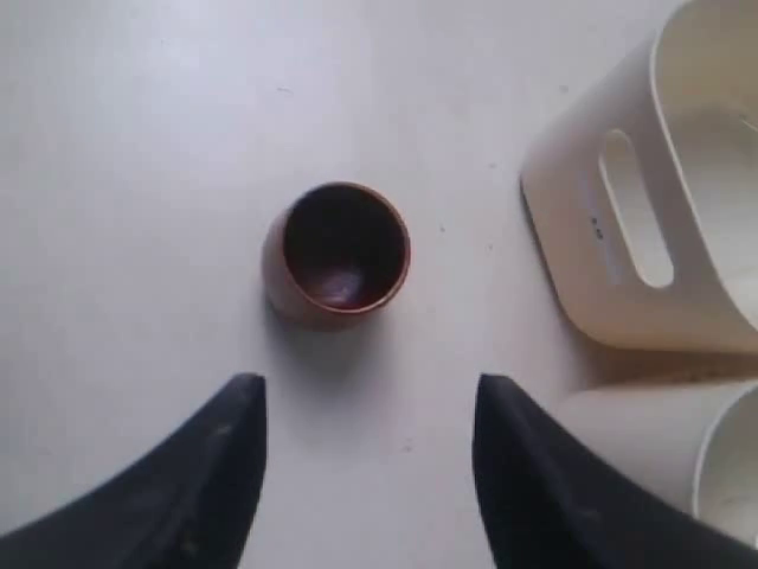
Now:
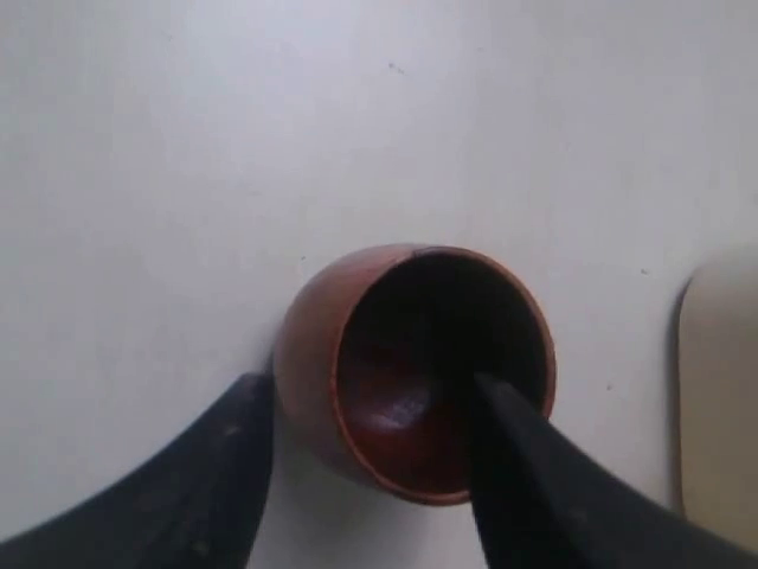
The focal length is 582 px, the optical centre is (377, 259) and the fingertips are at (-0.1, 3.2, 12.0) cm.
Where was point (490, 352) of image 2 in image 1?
[379, 238]
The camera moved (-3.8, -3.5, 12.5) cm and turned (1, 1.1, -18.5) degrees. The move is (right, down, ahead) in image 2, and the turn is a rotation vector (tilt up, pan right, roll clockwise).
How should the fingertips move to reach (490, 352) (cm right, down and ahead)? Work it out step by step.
Same point in image 1: (379, 238)
Lens distortion: small
Without the rotation = (379, 238) rotated by (-1, -1.1, 18.5) degrees = (373, 248)
Parallax in x = 373 − 490 = -117 px
Pixels from centre = 373 − 377 = -4 px
Depth = (focal length × move right − pixels from centre × move ahead) / parallax = (582 × (-3.8) − (-4) × 12.5) / (-117) = (-2211.6 − (-50)) / (-117) = -2161.6 / (-117) = 18.5 cm
Right of the camera = (x − centre x) × depth / focal length = (490 − 377) × 18.5 / 582 = 3.6 cm
Down from the camera = (y − centre y) × depth / focal length = (352 − 259) × 18.5 / 582 = 3.0 cm
From the fingertips = (right, down, depth) − fingertips = (3.6, 3.0, 18.5) − (-0.1, 3.2, 12.0) = (3.7, -0.2, 6.5) cm
Between the fingers? no
